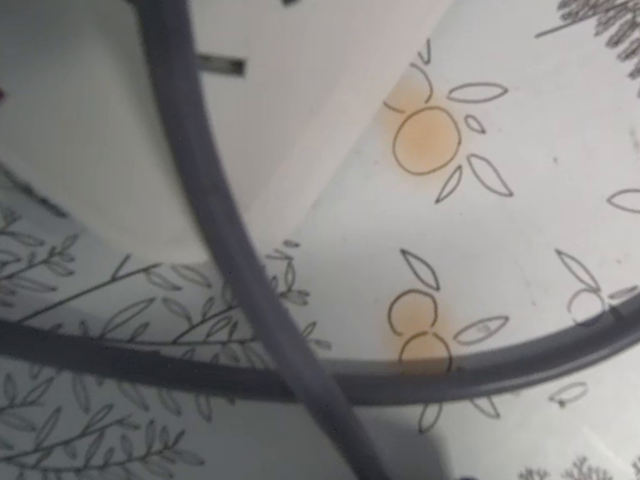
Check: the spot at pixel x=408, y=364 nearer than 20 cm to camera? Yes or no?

yes

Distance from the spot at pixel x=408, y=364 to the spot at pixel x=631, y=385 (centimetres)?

Looks like 4 cm.

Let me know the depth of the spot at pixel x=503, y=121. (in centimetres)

About 10 cm.

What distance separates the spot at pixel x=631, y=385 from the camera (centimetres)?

That's 10 cm.

